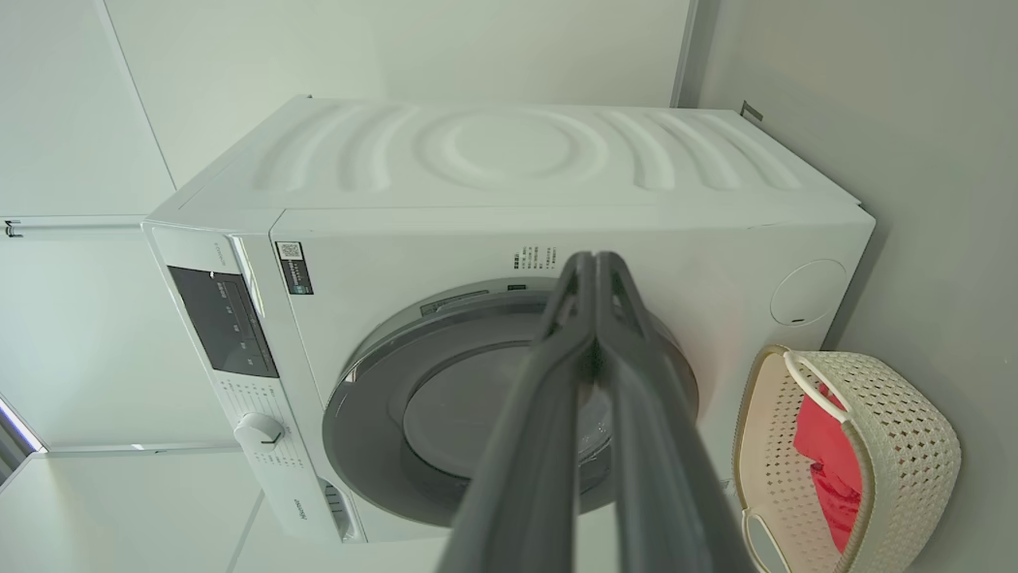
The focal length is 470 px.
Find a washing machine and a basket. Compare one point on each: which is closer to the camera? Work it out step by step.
Washing machine: pixel (365, 241), depth ~ 47.4 cm
Basket: pixel (903, 438), depth ~ 41.8 cm
Depths: 41.8 < 47.4
Closer: basket
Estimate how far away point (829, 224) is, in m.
0.504
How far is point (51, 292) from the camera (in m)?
1.058
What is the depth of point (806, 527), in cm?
59.8
